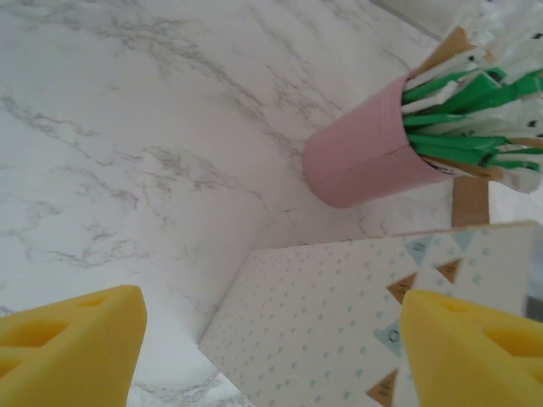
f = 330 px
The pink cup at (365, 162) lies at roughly 31.1 centimeters from the camera.
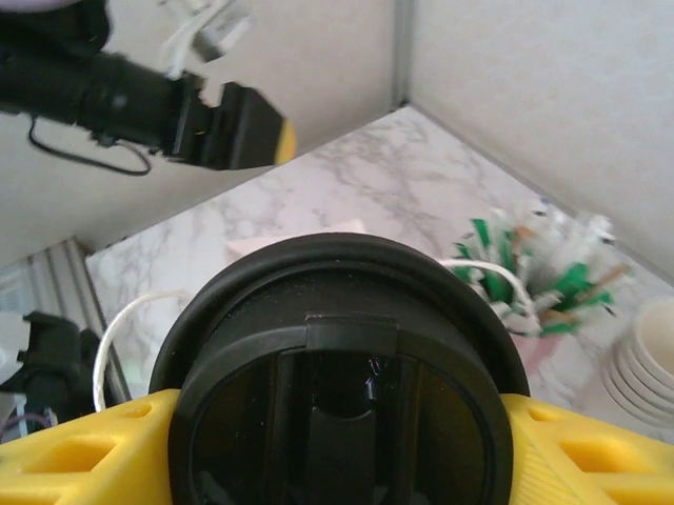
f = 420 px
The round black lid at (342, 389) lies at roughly 7.7 centimeters from the camera.
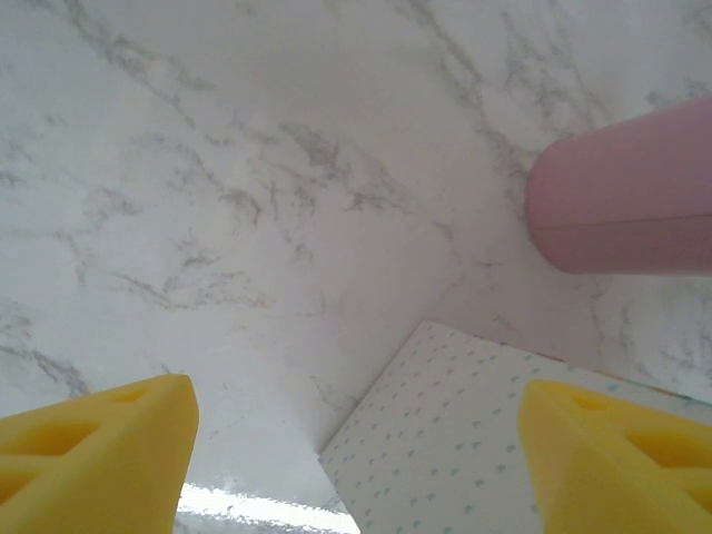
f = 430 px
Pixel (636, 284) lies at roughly 35.9 centimeters from the camera.
